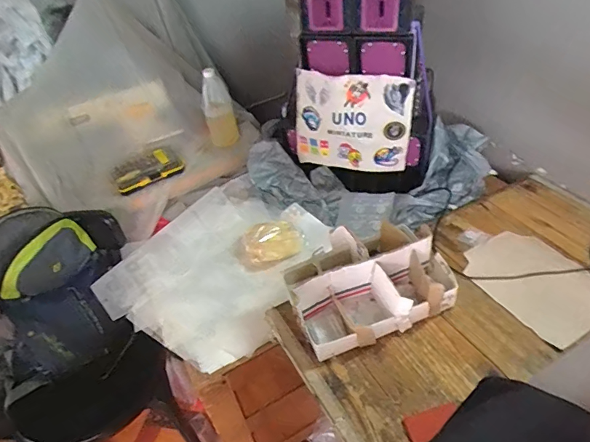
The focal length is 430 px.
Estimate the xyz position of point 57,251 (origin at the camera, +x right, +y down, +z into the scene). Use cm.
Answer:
(-57.5, 7.5, 105.0)

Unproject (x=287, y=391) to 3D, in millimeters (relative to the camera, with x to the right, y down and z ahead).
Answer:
(-18, 425, 1079)

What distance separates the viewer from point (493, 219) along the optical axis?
1063mm

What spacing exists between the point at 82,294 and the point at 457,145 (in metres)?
1.068

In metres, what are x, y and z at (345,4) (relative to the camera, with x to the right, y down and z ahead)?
(0.105, -0.453, 0.906)

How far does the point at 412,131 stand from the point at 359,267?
41.8 centimetres

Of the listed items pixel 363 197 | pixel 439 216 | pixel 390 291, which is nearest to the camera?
pixel 390 291

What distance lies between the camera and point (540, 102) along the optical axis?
4.149ft

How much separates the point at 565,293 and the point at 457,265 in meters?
0.204

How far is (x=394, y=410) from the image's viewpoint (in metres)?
0.721

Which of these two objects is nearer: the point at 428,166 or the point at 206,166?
the point at 428,166

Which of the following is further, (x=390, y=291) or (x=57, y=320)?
(x=57, y=320)

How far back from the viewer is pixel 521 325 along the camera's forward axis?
2.632 feet

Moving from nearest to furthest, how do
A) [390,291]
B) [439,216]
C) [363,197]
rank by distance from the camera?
[390,291] → [439,216] → [363,197]

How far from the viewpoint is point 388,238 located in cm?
94.4

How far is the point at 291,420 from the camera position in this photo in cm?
117.7

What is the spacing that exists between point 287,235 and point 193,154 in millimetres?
401

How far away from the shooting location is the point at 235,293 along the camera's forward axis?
3.433ft

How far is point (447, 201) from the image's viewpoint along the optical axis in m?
1.080

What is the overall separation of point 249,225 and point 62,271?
0.473 metres

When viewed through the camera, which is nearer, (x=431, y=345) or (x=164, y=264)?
(x=431, y=345)

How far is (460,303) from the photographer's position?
85.2cm

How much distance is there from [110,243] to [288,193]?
514 mm
